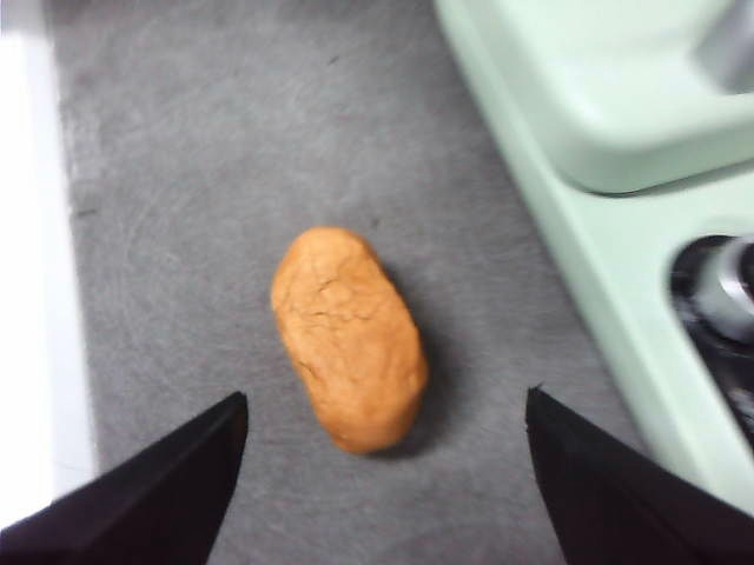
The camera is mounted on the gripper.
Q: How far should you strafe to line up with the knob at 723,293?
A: Roughly 10.9 centimeters right for the knob at 723,293.
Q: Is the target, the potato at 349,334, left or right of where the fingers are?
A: Pretty sure it's left.
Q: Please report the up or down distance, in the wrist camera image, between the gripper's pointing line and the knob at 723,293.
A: Move 0.5 centimeters up.
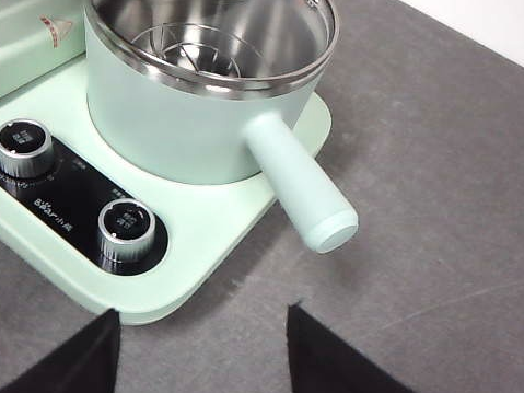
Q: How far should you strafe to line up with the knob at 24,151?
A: Roughly 10.7 centimeters left for the knob at 24,151.
